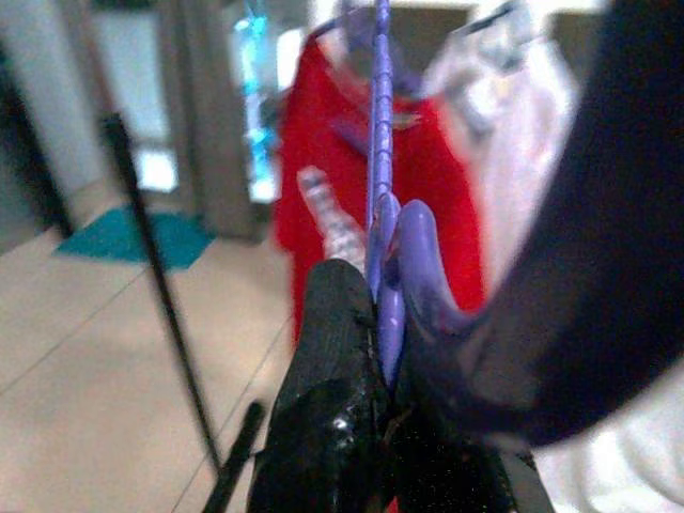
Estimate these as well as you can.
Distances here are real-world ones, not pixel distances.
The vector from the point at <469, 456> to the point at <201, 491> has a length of 92.7 cm.
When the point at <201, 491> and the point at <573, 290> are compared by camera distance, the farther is the point at <201, 491>.
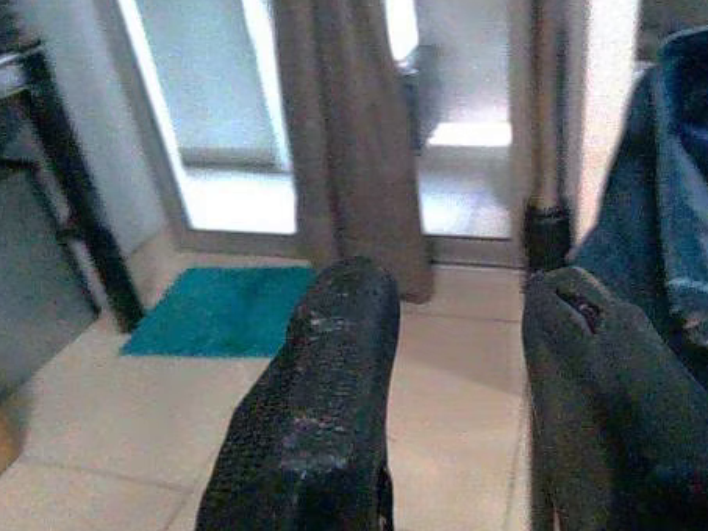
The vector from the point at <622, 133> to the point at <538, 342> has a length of 35.3 cm.
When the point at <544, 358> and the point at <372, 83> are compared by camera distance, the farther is the point at <372, 83>.
